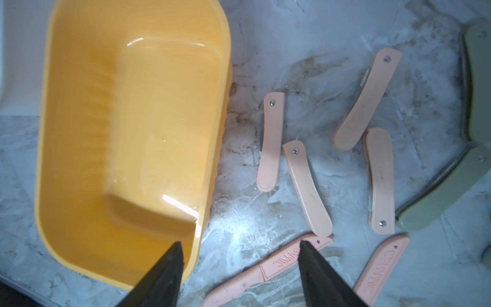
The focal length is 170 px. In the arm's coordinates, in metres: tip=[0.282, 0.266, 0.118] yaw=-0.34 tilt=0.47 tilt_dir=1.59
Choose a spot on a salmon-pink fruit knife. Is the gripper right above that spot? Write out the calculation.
Salmon-pink fruit knife: pixel (283, 258)
Spot straight below the gripper: (259, 197)
Gap right in the picture ~ 0.028 m
Gap up in the picture ~ -0.061 m
Picture right, in the arm's axes = (cos(yaw), sin(yaw)) = (cos(-0.34), sin(-0.34)) = (0.943, -0.333)
Picture up, in the arm's axes = (-sin(yaw), cos(yaw)) = (0.333, 0.943)
Move = gap right * picture right + gap up * picture up = 0.028 * (0.943, -0.333) + (-0.061) * (0.333, 0.943) = (0.006, -0.067) m
Goal = tip + move = (0.282, 0.266) + (0.006, -0.067) = (0.288, 0.199) m
Length of the move = sqrt(0.006**2 + (-0.067)**2) = 0.067 m
Lined up (within 0.02 m)? 0.067 >= 0.02, so no
